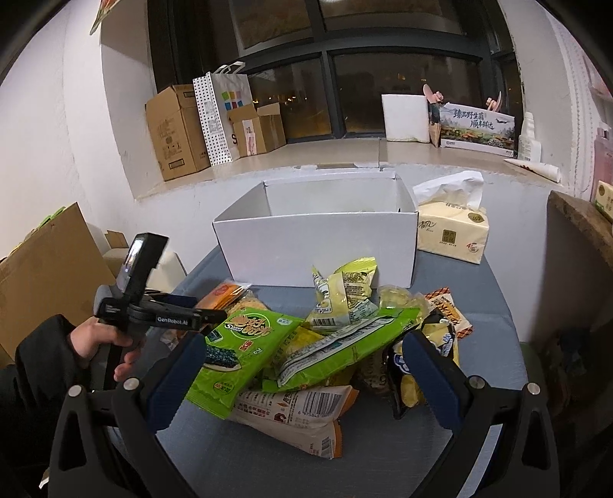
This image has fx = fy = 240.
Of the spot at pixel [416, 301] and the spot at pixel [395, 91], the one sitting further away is the spot at pixel [395, 91].
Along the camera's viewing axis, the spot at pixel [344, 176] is 439 millimetres out.
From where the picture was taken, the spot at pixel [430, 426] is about 159 millimetres away.
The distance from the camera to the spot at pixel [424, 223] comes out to 349 millimetres.
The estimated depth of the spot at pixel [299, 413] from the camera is 155 millimetres.
